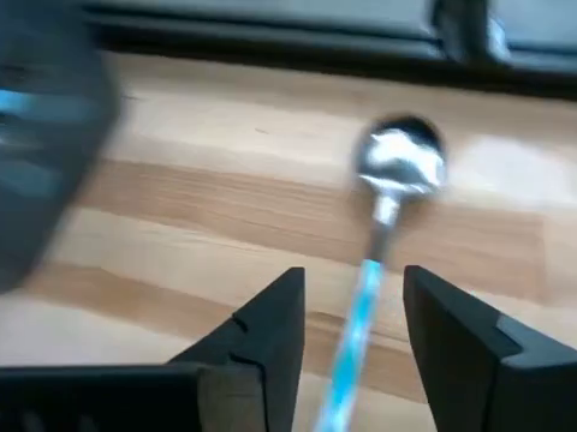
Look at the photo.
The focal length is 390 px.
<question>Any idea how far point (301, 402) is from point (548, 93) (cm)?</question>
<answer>I'd say 18.4 cm.</answer>
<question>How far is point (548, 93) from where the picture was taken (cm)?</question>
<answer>Depth: 18.2 cm.</answer>
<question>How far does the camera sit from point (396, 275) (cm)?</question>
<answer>It's about 16.3 cm away.</answer>
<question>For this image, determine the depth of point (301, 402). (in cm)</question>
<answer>About 14.9 cm from the camera.</answer>
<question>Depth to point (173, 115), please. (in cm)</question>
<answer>Estimated at 22.6 cm.</answer>
